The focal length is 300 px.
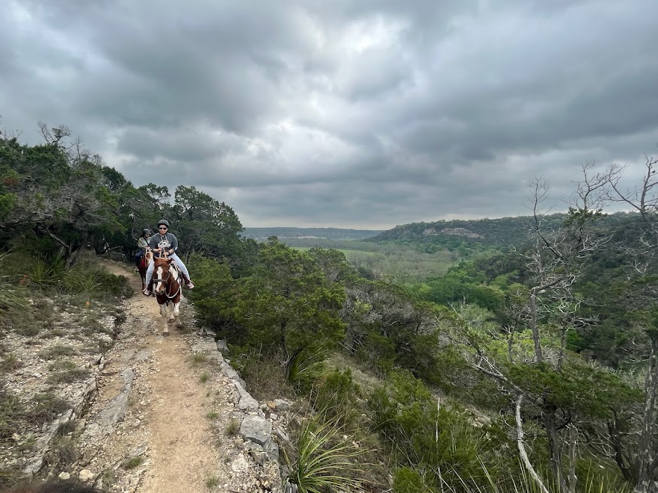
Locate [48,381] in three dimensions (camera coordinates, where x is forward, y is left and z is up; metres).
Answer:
(4.07, 4.11, -1.99)

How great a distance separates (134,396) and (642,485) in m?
7.12

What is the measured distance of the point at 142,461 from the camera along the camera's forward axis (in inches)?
129

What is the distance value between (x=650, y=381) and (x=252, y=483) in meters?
5.53

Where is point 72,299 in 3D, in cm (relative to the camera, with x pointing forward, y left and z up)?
(756, 684, -145)

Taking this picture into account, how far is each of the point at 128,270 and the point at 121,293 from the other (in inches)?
314

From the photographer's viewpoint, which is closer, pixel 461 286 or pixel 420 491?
pixel 420 491

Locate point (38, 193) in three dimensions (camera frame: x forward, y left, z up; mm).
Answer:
(9487, 9613, 1728)

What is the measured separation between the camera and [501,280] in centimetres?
4458

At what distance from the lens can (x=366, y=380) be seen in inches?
376

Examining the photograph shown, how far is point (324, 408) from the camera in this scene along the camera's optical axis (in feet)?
16.0

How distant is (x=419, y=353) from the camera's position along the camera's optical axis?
13.4 metres

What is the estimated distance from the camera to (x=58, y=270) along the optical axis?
8.85 m

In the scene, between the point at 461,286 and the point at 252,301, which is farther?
the point at 461,286

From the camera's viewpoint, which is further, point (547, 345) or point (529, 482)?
point (547, 345)

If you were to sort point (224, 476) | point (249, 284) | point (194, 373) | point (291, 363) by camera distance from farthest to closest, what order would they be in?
point (249, 284)
point (291, 363)
point (194, 373)
point (224, 476)

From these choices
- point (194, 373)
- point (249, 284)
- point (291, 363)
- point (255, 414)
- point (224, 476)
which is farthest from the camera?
point (249, 284)

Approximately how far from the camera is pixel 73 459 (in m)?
3.04

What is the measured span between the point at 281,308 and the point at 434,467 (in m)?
3.70

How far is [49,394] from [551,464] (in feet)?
25.9

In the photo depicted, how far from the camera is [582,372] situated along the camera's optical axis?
20.1 ft

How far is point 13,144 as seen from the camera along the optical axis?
1845 cm

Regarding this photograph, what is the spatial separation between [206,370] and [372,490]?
3.29 metres
